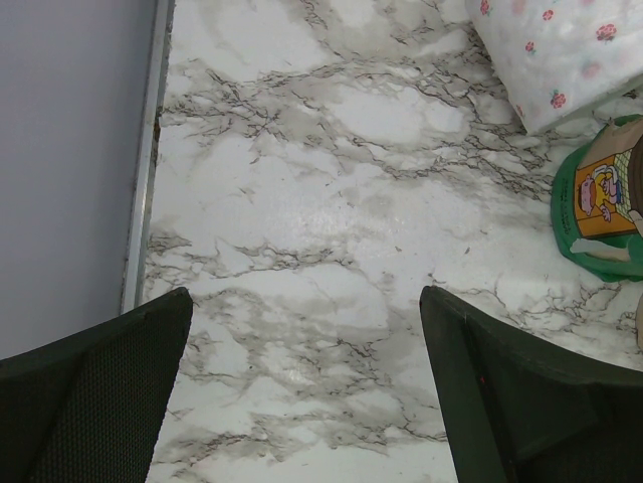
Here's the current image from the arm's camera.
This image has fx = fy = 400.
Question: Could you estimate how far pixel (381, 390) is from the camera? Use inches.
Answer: 12.6 in

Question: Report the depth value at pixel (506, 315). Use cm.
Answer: 31.4 cm

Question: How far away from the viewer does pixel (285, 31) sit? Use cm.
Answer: 34.3 cm

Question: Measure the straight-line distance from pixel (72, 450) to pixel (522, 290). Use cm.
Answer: 31.5 cm

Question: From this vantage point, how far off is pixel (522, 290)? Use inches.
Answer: 12.3 in

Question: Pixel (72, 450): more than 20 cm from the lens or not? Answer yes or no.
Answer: no

